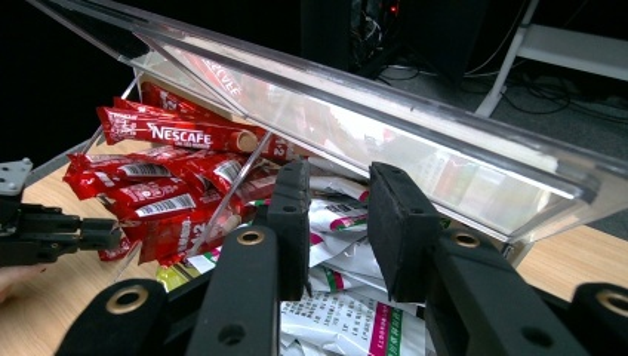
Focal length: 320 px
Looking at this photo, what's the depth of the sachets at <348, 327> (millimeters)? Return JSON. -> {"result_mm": 145}
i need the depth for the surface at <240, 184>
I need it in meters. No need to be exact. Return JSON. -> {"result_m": 0.20}
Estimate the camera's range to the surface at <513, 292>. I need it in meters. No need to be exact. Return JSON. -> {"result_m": 0.05}
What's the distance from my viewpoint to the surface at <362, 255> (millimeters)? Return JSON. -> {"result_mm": 157}
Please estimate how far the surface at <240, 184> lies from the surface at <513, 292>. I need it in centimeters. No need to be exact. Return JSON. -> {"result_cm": 17}
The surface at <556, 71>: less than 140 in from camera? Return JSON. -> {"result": true}
